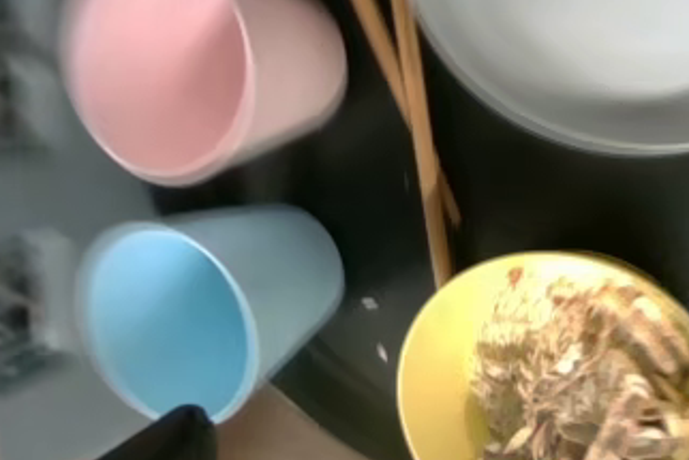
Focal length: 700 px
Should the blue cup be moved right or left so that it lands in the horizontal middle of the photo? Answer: Right.
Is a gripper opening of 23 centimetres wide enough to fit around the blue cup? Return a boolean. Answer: True
